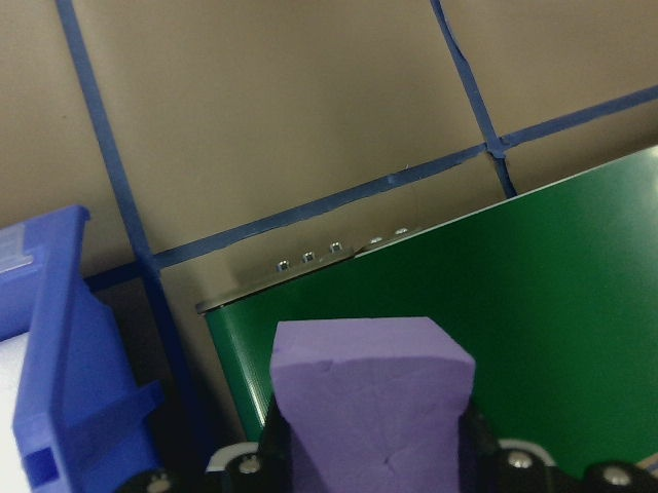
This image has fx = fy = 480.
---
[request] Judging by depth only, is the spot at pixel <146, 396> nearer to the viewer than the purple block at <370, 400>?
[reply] No
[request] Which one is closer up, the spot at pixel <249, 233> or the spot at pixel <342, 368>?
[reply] spot at pixel <342, 368>
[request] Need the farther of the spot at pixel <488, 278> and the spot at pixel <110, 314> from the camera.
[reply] spot at pixel <110, 314>
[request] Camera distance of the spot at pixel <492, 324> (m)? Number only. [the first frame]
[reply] 0.237
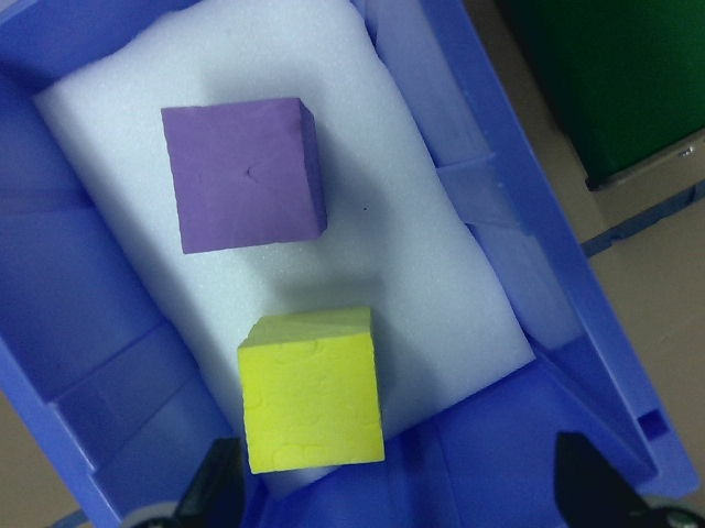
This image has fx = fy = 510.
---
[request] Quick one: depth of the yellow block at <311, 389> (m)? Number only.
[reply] 0.223
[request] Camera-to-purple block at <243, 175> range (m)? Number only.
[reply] 0.209
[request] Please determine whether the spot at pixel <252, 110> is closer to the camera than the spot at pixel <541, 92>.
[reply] Yes
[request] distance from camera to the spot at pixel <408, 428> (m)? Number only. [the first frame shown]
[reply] 0.135
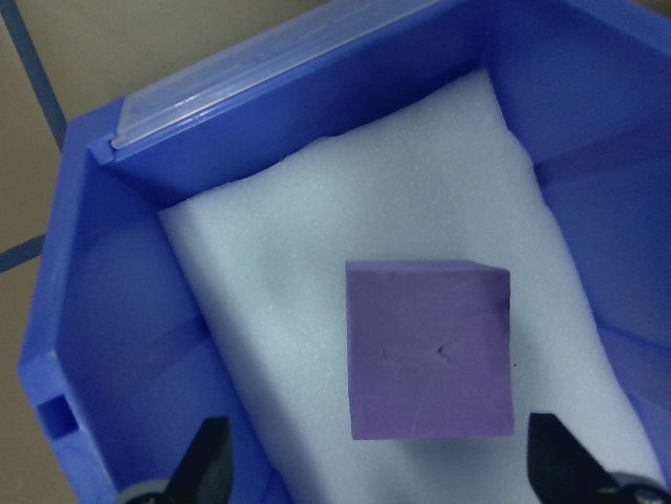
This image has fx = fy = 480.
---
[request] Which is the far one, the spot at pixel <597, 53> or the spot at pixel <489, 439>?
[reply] spot at pixel <489, 439>
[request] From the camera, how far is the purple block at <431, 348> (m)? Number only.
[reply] 0.168
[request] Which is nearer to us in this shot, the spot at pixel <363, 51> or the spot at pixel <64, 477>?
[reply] spot at pixel <363, 51>
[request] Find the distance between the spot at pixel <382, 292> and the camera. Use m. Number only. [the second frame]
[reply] 0.277
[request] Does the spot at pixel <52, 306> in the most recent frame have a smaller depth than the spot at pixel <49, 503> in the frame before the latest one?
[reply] Yes
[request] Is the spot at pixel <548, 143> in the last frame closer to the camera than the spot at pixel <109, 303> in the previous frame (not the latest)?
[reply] Yes
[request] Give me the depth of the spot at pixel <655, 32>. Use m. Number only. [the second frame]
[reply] 0.219
